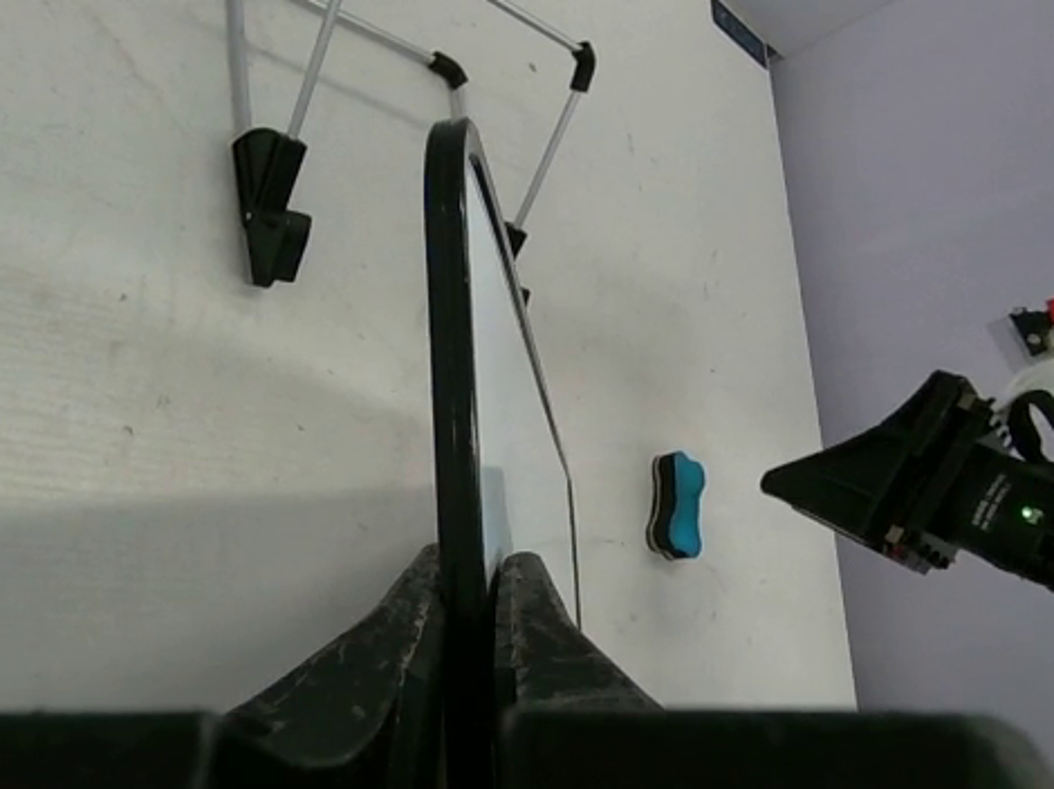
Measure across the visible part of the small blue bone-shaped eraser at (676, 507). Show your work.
Real size: about 7.6 cm
Opposite edges: (673, 559), (680, 452)
Size in pixels = sqrt((680 - 673)^2 + (559 - 452)^2) = 107 px
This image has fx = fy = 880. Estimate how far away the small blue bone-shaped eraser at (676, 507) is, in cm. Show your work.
Depth = focal length * real size / size in pixels = 880 * 7.6 / 107 = 62.5 cm
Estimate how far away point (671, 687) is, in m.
0.592
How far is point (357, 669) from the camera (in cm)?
9.1
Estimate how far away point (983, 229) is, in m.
0.804
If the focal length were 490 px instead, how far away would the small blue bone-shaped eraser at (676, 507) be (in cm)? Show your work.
Depth = focal length * real size / size in pixels = 490 * 7.6 / 107 = 34.8 cm
